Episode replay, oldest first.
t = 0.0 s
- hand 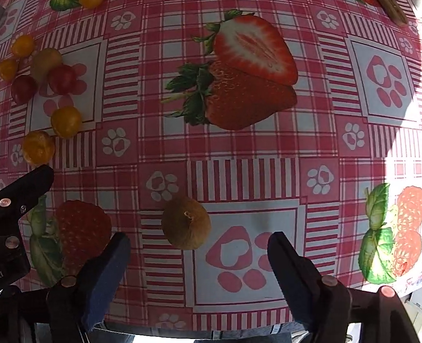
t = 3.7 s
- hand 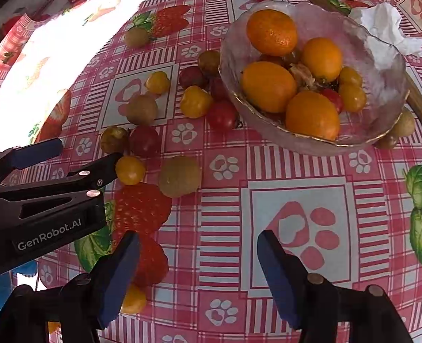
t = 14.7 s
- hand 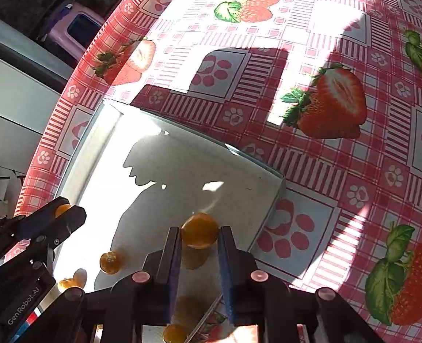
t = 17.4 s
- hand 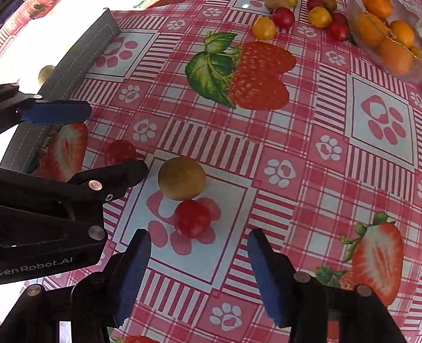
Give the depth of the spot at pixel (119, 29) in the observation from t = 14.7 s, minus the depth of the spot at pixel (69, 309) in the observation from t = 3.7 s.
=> 196 millimeters
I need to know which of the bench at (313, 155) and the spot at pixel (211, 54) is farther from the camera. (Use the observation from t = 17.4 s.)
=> the spot at pixel (211, 54)
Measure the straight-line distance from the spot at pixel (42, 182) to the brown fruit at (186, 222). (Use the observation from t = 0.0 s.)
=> roughly 94 millimeters
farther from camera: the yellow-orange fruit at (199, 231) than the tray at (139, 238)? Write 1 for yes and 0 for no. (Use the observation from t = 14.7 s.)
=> 0
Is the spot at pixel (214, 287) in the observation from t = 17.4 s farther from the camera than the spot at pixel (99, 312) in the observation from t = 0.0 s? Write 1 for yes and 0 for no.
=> 1
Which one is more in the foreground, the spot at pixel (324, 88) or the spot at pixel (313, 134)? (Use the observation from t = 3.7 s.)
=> the spot at pixel (313, 134)
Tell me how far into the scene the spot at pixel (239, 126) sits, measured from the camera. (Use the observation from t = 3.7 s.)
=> roughly 154 millimeters
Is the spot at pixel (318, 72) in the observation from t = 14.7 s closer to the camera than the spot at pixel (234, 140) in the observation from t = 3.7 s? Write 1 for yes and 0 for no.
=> 0
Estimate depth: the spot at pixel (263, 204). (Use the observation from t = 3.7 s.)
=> roughly 134 millimeters
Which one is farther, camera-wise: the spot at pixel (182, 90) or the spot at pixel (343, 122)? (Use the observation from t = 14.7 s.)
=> the spot at pixel (182, 90)
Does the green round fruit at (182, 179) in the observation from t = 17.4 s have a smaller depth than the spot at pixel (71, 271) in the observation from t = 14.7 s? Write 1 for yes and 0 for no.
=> 1
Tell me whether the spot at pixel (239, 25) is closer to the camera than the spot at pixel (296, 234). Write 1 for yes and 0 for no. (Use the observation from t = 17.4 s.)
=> 0
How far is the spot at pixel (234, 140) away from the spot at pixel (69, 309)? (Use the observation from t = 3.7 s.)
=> roughly 134 millimeters
